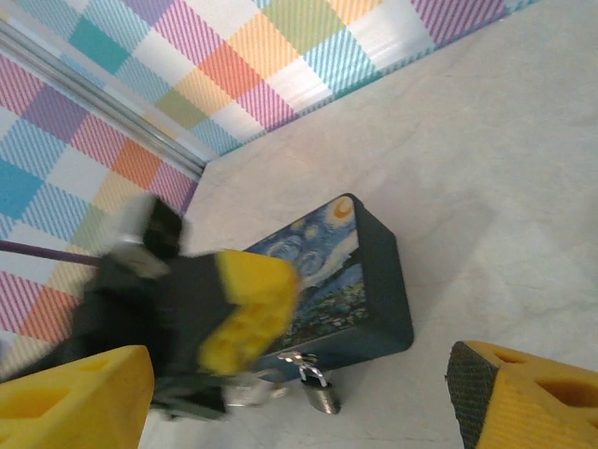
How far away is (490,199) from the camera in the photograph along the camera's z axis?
1.045 feet

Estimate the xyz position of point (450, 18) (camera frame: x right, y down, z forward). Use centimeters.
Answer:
(19.7, -26.2, 45.9)

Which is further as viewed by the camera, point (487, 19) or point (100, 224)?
point (100, 224)

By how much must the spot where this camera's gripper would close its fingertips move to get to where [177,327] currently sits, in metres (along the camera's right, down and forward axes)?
(-0.056, 0.013, 0.078)

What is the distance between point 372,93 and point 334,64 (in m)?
0.086

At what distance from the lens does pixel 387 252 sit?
331mm

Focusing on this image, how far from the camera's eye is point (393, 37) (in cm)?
50.1

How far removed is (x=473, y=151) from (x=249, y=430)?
1.188 feet

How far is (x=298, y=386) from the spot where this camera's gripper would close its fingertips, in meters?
0.297

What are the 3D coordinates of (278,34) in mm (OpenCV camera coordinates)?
(-23, -286, 545)

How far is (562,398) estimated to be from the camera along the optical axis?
0.236 ft

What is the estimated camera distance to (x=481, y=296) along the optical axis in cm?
28.3

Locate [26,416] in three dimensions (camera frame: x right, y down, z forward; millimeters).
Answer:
(-52, 37, 71)

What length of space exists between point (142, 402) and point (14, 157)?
759mm

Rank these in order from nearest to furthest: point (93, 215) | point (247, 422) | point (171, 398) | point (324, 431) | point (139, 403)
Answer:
point (139, 403) → point (171, 398) → point (324, 431) → point (247, 422) → point (93, 215)

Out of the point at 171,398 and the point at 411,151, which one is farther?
the point at 411,151

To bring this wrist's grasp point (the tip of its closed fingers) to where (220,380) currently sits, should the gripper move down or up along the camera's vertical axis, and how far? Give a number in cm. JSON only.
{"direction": "down", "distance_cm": 4.3}

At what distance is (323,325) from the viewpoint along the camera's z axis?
0.280 metres

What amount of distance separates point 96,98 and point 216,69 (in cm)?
30.0

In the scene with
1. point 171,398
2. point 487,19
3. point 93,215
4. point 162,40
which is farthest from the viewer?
point 93,215

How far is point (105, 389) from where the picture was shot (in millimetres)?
72

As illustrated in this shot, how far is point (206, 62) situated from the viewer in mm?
627

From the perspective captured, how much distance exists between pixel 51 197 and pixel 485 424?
0.798 meters

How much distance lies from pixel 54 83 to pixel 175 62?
27.6 cm

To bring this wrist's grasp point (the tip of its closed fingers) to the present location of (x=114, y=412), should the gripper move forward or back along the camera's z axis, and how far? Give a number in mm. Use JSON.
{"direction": "back", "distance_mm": 17}

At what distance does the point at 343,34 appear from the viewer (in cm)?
51.8
